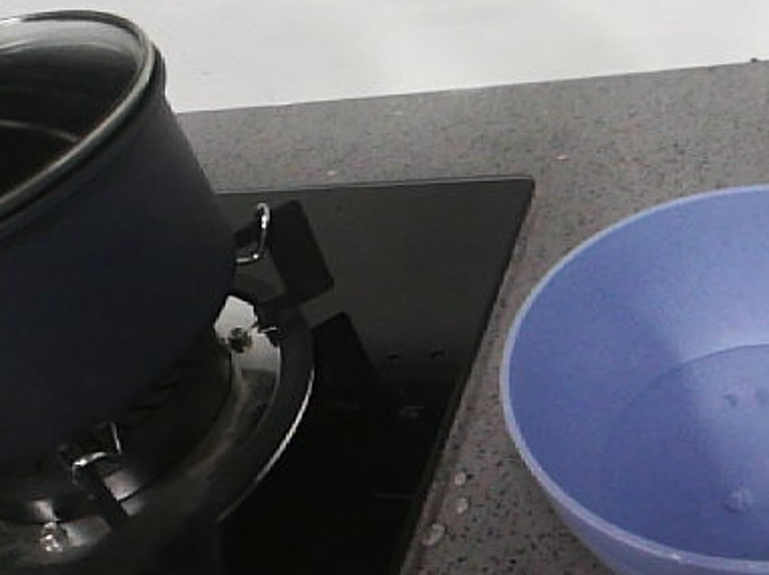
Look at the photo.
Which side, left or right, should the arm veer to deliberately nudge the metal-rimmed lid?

left

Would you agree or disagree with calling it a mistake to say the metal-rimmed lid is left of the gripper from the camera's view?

disagree

